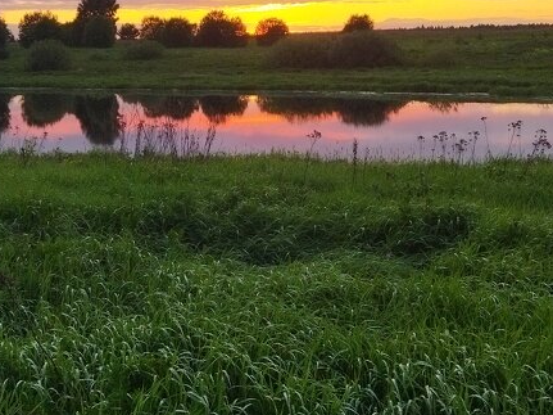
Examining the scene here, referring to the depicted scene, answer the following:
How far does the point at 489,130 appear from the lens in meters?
29.6

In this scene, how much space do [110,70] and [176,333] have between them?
2607 inches

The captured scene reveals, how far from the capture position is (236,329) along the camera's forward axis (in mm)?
5901

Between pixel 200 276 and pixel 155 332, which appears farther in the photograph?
pixel 200 276

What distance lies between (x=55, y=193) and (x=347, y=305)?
6235mm

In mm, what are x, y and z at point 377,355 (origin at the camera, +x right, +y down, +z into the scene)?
(682, 975, 5362)

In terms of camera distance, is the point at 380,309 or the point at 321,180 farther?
the point at 321,180

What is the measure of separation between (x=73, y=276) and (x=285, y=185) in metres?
5.76

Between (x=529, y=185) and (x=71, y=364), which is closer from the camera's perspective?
(x=71, y=364)

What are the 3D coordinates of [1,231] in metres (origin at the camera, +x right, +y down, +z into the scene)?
(-3.29, 0.27, 9.10)

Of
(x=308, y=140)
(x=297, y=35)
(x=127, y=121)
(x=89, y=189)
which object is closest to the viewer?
(x=89, y=189)

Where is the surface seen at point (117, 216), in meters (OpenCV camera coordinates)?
(-2.16, 0.10, 10.28)

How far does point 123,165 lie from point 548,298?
10.3 metres

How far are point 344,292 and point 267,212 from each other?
356 centimetres

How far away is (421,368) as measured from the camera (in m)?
5.17

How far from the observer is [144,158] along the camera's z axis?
16.1 metres

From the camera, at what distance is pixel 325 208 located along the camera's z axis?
10.8 m

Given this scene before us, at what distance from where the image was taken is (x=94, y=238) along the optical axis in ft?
28.6

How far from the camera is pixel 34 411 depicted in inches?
185

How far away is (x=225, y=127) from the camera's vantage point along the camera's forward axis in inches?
1252

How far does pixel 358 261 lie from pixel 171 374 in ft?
12.5

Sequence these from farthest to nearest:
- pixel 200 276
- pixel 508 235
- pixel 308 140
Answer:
pixel 308 140 → pixel 508 235 → pixel 200 276

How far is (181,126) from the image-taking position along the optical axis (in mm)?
31350
